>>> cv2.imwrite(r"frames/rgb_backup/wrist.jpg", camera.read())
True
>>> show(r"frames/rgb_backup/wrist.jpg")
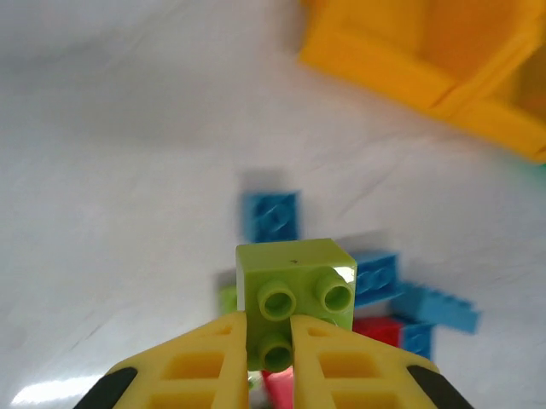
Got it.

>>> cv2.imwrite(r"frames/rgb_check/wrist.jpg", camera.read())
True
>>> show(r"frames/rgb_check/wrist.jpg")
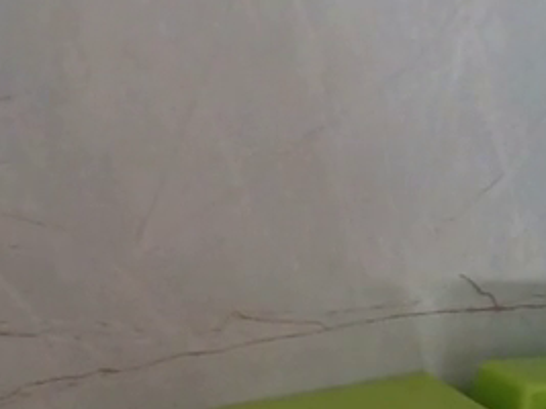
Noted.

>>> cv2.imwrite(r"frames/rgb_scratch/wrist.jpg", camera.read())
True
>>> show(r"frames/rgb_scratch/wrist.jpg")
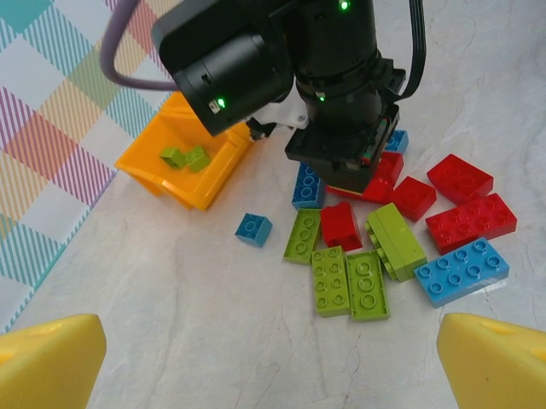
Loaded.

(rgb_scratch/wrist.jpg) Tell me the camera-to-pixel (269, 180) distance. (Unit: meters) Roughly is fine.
0.46 meters
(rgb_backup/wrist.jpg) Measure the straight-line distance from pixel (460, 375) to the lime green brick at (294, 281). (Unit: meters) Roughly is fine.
0.30 meters
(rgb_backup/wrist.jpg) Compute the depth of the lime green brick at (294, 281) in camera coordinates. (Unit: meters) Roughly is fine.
0.09 meters
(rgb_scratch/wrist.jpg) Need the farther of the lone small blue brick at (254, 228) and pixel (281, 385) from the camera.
the lone small blue brick at (254, 228)
